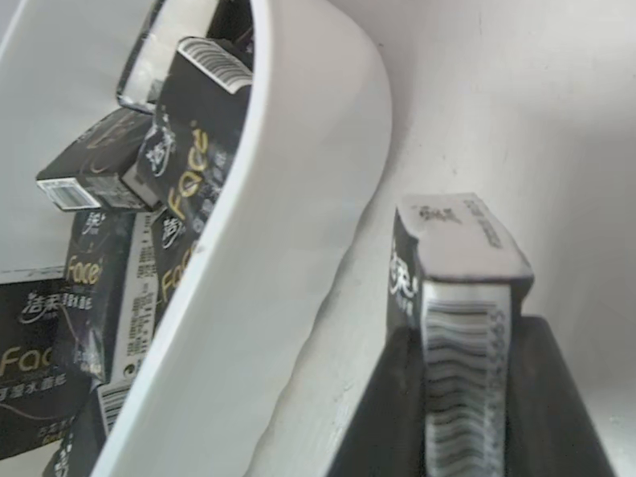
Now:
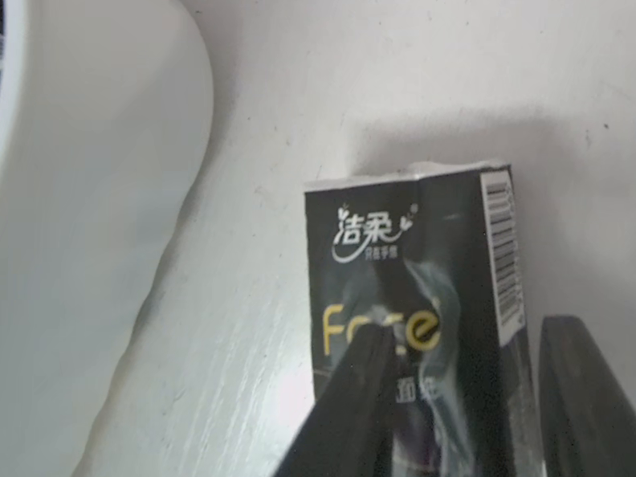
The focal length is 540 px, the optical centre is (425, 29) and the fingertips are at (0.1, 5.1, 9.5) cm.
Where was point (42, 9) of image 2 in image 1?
[280, 46]
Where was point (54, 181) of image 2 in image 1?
[277, 188]
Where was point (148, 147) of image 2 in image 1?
[342, 164]
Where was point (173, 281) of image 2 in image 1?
[348, 283]
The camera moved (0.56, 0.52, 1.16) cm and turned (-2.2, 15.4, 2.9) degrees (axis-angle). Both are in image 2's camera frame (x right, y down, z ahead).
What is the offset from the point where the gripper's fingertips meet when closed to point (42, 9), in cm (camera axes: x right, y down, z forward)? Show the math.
In image 1: (280, 46)
Lens distortion: small
Without the rotation = (280, 46) rotated by (2.2, -15.4, -2.9) degrees = (109, 38)
Parallax in x = 109 - 42 = 67 px
Pixels from centre = 109 - 425 = -316 px
Depth = (focal length * move right - pixels from centre * move ahead) / parallax = (540 * 0.56 - (-316) * 1.16) / 67 = (302.4 - (-366.56)) / 67 = 668.96 / 67 = 10.0 cm
Right of the camera = (x - centre x) * depth / focal length = (42 - 425) * 10.0 / 540 = -7.1 cm
Down from the camera = (y - centre y) * depth / focal length = (9 - 29) * 10.0 / 540 = -0.4 cm
From the fingertips = (right, down, depth) - fingertips = (-7.1, -0.4, 10.0) - (0.1, 5.1, 9.5) = (-7.2, -5.5, 0.5) cm
Is that point where the fingertips would close? no
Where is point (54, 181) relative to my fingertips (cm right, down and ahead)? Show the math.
In image 1: (277, 188)
Lens distortion: small
Without the rotation = (277, 188) rotated by (2.2, -15.4, -2.9) degrees = (116, 195)
Parallax in x = 116 - 54 = 62 px
Pixels from centre = 116 - 425 = -309 px
Depth = (focal length * move right - pixels from centre * move ahead) / parallax = (540 * 0.56 - (-309) * 1.16) / 62 = (302.4 - (-358.44)) / 62 = 660.84 / 62 = 10.7 cm
Right of the camera ≈ -7.5 cm
Down from the camera ≈ 2.8 cm
From the fingertips = (right, down, depth) - fingertips = (-7.5, 2.8, 10.7) - (0.1, 5.1, 9.5) = (-7.6, -2.3, 1.2) cm
Is that point where the fingertips would close? no
